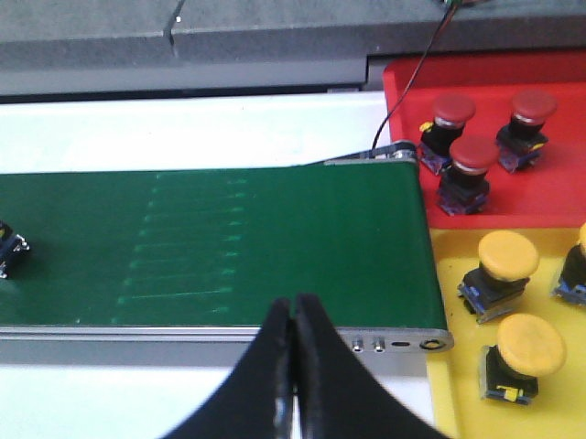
- Considering only the yellow button at (532, 347) and the red cap at (452, 107), is the yellow button at (532, 347) in the foreground or the background?
- the foreground
- A caption banner slides in from one edge of the photo. From which edge, bottom or top, must it come to cover the yellow button at (532, 347) before the red cap at (452, 107)?
- bottom
